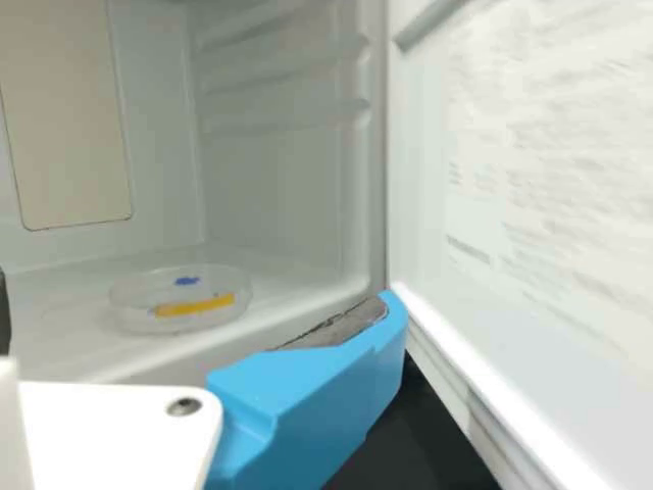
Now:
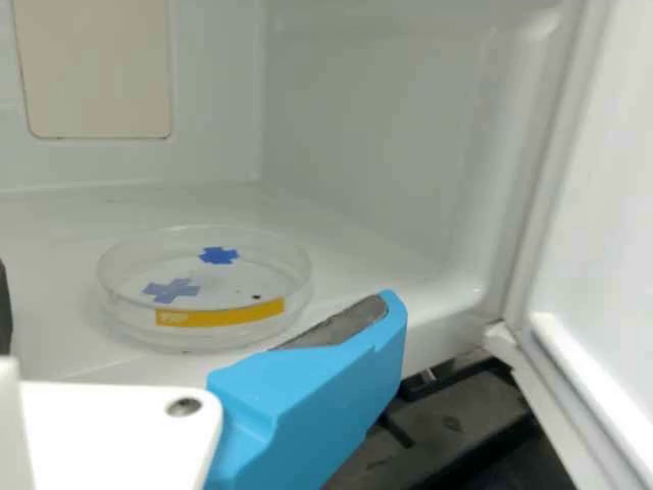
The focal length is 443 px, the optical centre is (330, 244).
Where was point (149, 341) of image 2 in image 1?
[151, 330]
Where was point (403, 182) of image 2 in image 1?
[307, 221]
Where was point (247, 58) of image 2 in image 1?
[186, 152]
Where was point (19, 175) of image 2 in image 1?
[17, 260]
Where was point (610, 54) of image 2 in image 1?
[396, 131]
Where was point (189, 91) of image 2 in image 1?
[144, 181]
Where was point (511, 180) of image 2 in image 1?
[365, 207]
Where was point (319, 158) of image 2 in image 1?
[250, 216]
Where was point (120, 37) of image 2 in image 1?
[90, 149]
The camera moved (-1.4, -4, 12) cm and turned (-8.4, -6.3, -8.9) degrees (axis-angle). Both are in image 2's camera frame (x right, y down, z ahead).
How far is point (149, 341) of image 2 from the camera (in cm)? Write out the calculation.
Same point in image 1: (151, 330)
Lens distortion: small
Corrected for the turn = (151, 330) rotated by (8.4, 6.3, 8.9) degrees = (202, 239)
Shift in y = 239 - 341 = -102 px
Pixels from centre = 239 - 244 = -5 px
Depth = (focal length · move down - pixels from centre · move ahead) / shift = (443 · (-4) - (-5) · 12) / (-102) = (-1772 - (-60)) / (-102) = -1712 / (-102) = 16.8 cm
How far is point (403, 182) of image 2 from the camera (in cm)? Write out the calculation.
Same point in image 1: (307, 221)
Lens distortion: small
Corrected for the turn = (307, 221) rotated by (8.4, 6.3, 8.9) degrees = (365, 156)
Shift in x = 365 - 403 = -38 px
Pixels from centre = 365 - 330 = 35 px
Depth = (focal length · move right - pixels from centre · move ahead) / shift = (443 · (-1.4) - 35 · 12) / (-38) = (-620.2 - 420) / (-38) = -1040.2 / (-38) = 27.4 cm
